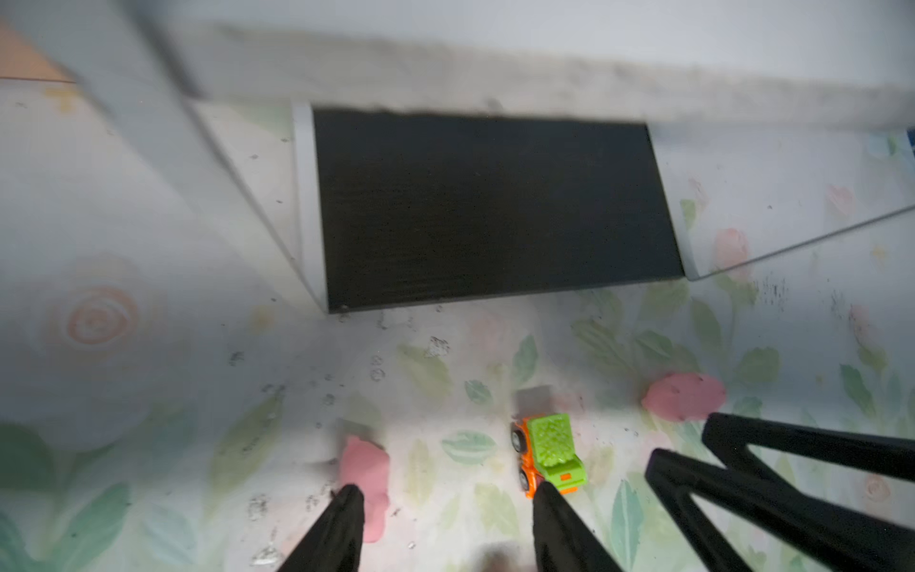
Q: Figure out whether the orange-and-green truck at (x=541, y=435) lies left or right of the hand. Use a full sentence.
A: To reach the orange-and-green truck at (x=541, y=435), the hand has to go right.
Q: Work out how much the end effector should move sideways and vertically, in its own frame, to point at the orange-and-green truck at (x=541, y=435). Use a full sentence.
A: The alignment correction needed for the orange-and-green truck at (x=541, y=435) in the tool frame is 5.6 centimetres right and 6.3 centimetres down.
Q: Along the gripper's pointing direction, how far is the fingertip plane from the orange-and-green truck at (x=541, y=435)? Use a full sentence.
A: The approach depth from the fingertips to the orange-and-green truck at (x=541, y=435) is about 7.6 centimetres.
